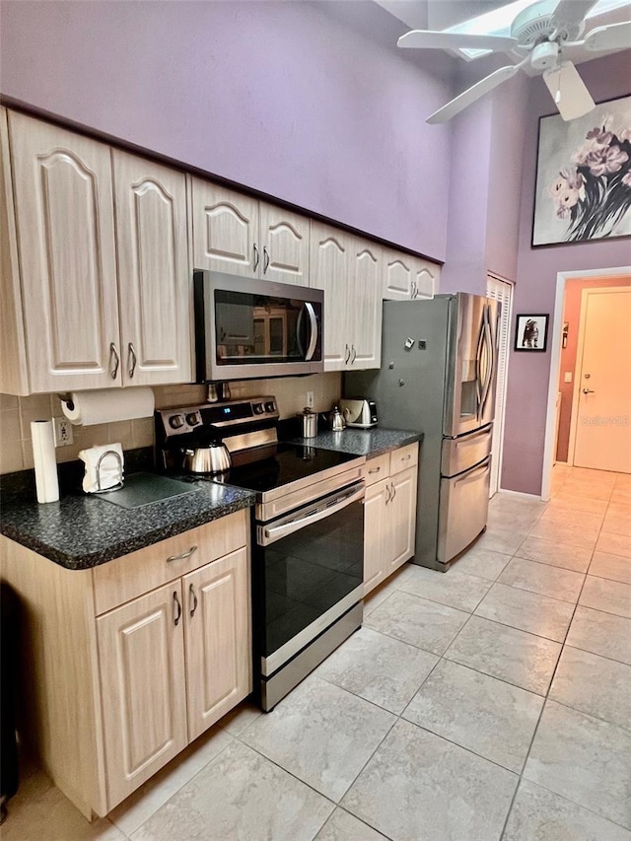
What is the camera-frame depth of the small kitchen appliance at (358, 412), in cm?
318.4
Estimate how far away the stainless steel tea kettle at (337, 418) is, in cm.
309.8
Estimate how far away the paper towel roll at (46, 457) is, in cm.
161.6
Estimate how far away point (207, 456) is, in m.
2.04
